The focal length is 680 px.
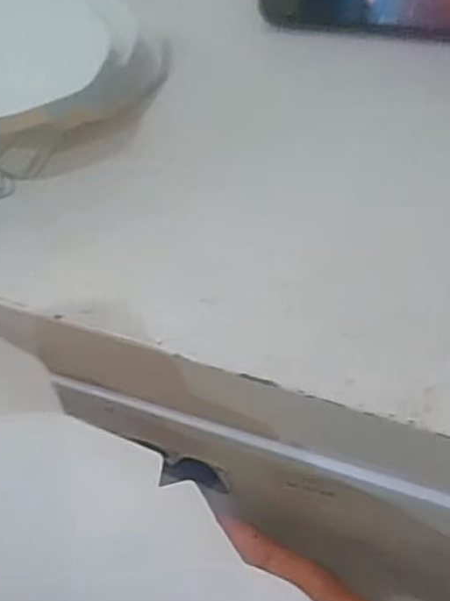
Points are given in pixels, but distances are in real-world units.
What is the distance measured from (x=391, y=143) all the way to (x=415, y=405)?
15.0 centimetres

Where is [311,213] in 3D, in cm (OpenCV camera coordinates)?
(4.2, -4.1, 33.3)

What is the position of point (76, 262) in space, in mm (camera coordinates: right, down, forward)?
(-67, -16, 315)

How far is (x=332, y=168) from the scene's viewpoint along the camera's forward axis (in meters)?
0.349

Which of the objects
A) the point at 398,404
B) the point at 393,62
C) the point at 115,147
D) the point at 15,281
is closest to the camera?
the point at 398,404

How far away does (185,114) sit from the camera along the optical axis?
0.363m

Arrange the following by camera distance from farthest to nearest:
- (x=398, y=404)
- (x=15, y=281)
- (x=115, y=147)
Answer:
(x=115, y=147)
(x=15, y=281)
(x=398, y=404)

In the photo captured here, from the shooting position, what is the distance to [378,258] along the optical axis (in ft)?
1.041

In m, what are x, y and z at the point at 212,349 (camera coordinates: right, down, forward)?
(-0.005, 0.021, 0.291)

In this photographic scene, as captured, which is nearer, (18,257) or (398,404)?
(398,404)

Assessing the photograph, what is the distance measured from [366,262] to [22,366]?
0.167 m

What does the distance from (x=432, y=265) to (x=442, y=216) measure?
0.032 meters

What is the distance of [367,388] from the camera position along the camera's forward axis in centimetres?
28.1

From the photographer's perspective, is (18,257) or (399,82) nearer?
(18,257)

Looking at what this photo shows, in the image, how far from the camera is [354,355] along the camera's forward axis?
0.948 feet

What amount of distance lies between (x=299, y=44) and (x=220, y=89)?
5.7 cm

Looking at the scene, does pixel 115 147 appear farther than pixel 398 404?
Yes

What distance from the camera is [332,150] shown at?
356 mm

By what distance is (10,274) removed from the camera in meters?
0.308

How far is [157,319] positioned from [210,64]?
161 mm

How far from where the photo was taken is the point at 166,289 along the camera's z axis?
12.08 inches

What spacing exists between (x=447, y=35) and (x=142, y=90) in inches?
7.01

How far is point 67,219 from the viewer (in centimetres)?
32.8
